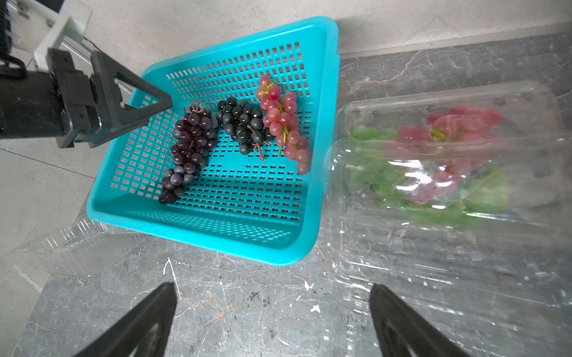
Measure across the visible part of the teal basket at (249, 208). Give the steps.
Physical span ≈ 25.8 cm
Edges: (196, 245), (247, 36)
Apparent span = √((247 − 196)² + (245 − 36)²) = 215 px
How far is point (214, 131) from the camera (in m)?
0.36
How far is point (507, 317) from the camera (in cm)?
18.1
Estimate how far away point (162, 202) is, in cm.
35.3
